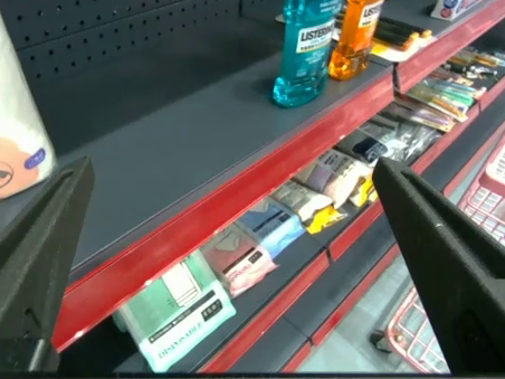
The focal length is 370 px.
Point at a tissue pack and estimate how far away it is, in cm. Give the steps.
Position in the image: (180, 308)
Edge pixels: (136, 343), (218, 281)
Size in pixels = √((218 - 136)² + (343 - 281)²) = 103 px
True size ≈ 17.9 cm
Depth = focal length · true size / size in pixels = 370 · 17.9 / 103 = 64.3 cm
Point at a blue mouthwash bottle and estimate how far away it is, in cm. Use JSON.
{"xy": [312, 8], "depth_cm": 36.7}
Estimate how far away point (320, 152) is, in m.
0.449
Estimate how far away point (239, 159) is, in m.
0.375
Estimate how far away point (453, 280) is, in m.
0.086
